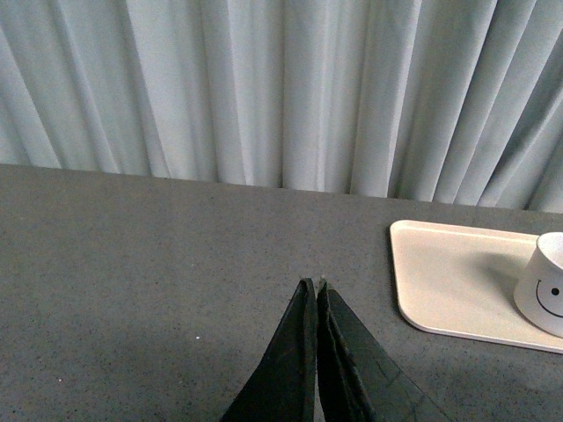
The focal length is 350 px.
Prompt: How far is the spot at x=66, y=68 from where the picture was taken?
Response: The depth is 25.4 in.

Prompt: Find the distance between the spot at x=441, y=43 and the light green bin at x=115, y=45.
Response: I can't spot any light green bin.

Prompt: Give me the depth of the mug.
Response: About 14.8 in from the camera.

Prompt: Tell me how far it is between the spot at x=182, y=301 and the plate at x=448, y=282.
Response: approx 13.8 in

